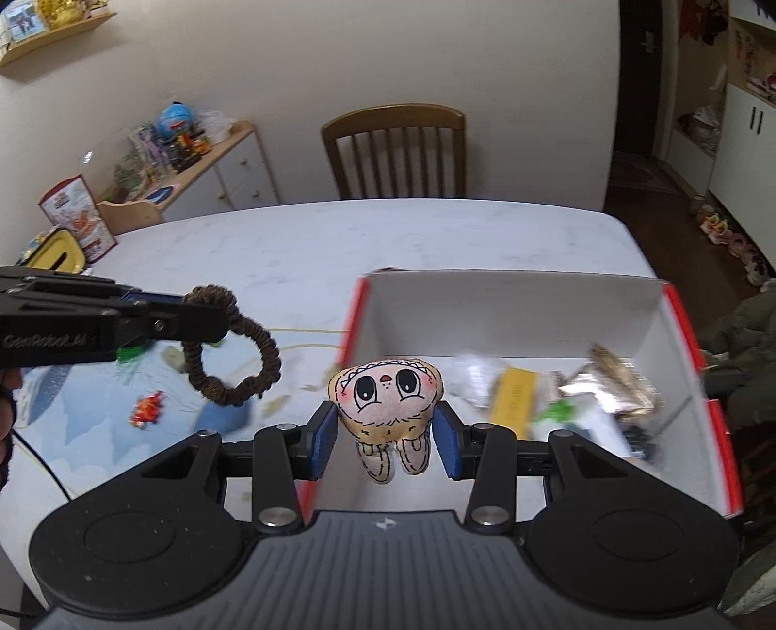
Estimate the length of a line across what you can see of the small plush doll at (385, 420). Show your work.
Real size ≈ 3.6 cm
Endpoints: (348, 431), (436, 406)
Apparent size = √((436 − 348)² + (431 − 406)²) = 91 px
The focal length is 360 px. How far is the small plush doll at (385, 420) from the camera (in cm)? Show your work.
Depth = focal length × real size ÷ apparent size = 360 × 3.6 ÷ 91 = 14.2 cm
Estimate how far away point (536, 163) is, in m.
1.100
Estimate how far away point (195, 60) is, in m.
0.923
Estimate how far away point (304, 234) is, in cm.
56.9
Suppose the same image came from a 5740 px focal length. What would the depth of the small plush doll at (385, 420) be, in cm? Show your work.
Depth = focal length × real size ÷ apparent size = 5740 × 3.6 ÷ 91 = 227.1 cm
